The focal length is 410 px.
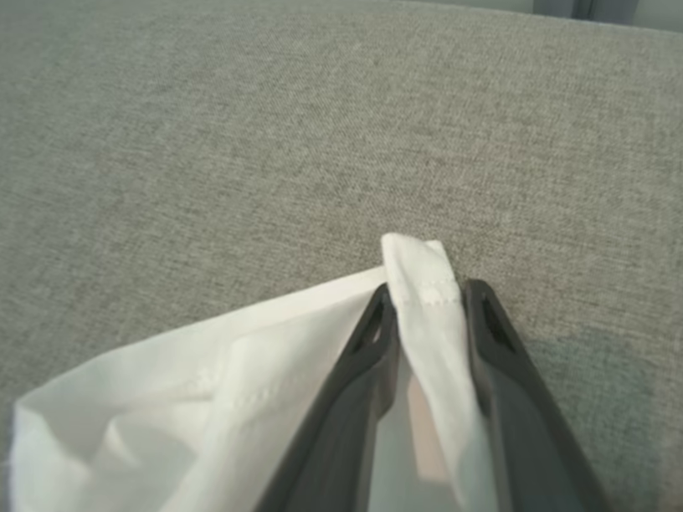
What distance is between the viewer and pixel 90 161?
0.524 ft

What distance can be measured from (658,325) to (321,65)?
135 mm

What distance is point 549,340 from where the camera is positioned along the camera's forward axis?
9.4 centimetres

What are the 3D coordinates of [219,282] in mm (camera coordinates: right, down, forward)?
(-34, 8, 126)

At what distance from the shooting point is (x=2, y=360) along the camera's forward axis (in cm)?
13.9

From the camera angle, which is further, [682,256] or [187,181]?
[187,181]

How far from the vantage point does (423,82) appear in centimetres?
13.6

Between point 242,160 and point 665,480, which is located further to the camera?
point 242,160

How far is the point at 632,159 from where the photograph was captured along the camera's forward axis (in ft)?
0.347

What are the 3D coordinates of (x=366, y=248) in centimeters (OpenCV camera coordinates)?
(0.7, -0.2, 11.7)

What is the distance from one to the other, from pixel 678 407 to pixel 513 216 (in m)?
0.061

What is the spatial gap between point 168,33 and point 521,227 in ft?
0.531

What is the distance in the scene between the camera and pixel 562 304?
9.6cm

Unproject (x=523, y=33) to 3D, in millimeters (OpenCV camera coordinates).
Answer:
(63, -78, 134)

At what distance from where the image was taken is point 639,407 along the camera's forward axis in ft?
0.273

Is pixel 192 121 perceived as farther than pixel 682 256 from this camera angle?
Yes

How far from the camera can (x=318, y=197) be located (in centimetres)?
12.8

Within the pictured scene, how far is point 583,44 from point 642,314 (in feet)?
0.307

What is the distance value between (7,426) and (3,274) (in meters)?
0.049

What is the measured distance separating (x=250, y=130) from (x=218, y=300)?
0.059 m

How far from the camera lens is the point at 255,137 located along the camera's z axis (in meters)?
0.144
